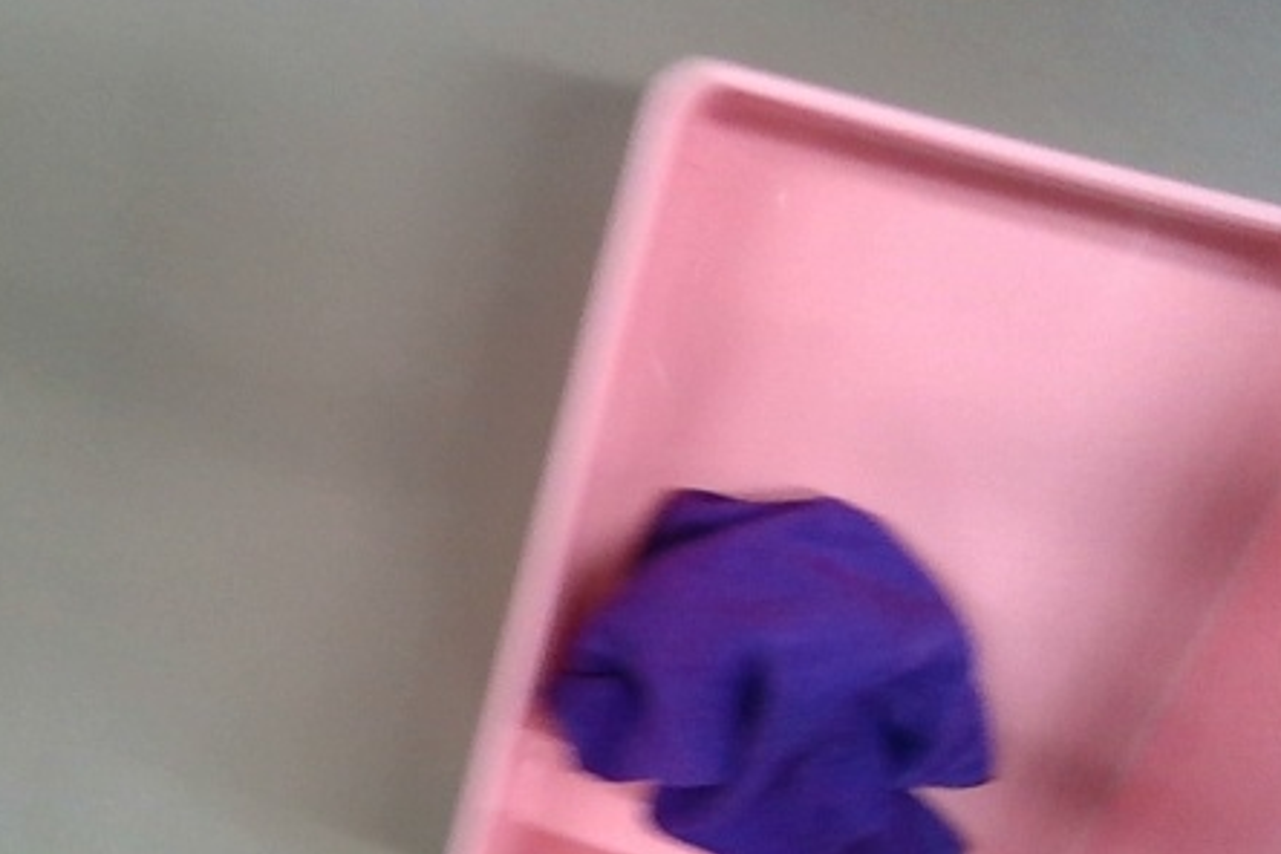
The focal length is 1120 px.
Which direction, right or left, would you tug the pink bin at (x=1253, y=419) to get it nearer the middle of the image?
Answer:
left
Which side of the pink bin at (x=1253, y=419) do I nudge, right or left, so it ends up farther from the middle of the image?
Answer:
left
